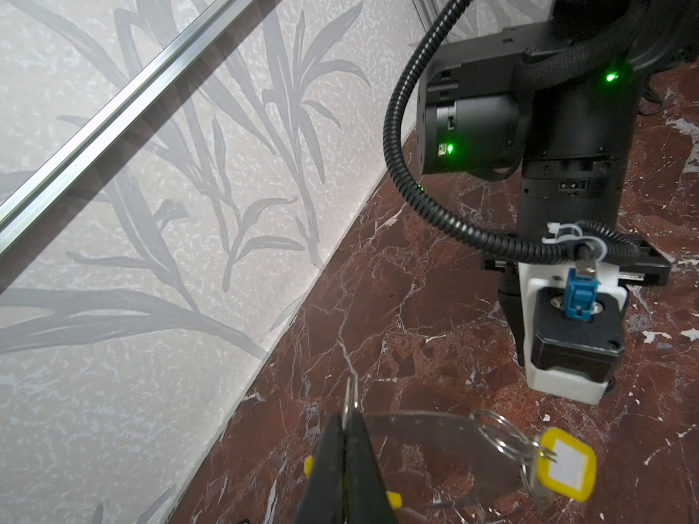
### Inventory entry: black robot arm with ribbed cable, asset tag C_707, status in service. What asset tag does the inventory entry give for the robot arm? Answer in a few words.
C_707

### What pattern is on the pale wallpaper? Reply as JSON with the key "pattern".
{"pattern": "grey leafy plants"}

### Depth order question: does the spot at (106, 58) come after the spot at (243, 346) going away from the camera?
No

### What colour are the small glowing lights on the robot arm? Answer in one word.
Green

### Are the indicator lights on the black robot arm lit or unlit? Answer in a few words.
They are lit

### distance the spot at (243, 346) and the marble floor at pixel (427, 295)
14.2 inches

